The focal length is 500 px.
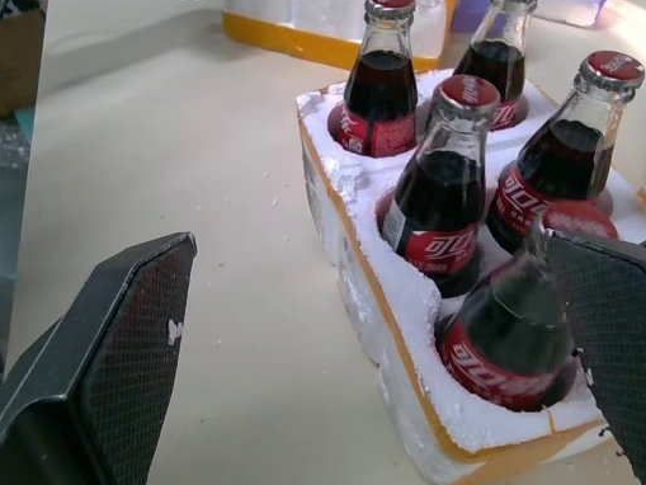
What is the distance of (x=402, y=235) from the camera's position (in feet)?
0.856

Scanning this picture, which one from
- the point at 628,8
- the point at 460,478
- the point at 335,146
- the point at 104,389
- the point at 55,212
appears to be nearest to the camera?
the point at 104,389

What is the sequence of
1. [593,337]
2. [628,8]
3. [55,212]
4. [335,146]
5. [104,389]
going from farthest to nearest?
[628,8] → [55,212] → [335,146] → [593,337] → [104,389]

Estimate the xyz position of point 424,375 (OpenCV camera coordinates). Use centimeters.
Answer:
(4.4, 5.8, 22.5)

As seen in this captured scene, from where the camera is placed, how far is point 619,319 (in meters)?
0.081

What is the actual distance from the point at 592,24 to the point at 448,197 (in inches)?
19.91

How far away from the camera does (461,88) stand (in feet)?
0.727

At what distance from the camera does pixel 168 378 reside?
82 mm

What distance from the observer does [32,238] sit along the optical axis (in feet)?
1.270

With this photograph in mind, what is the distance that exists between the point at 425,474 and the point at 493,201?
0.509 ft

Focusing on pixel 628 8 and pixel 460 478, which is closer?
pixel 460 478

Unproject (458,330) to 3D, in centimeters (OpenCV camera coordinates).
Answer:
(6.1, 4.0, 23.2)

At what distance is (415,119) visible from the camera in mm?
321

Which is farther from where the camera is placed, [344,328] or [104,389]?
[344,328]

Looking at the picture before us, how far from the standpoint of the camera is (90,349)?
60 millimetres

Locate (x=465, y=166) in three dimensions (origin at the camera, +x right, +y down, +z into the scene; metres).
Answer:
(0.066, -0.035, 0.236)

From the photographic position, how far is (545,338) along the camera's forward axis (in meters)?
0.202

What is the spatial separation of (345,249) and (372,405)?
9.5cm

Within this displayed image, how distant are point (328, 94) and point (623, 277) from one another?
28.8cm

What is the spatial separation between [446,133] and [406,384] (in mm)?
119

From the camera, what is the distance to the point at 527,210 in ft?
0.915

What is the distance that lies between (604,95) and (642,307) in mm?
199
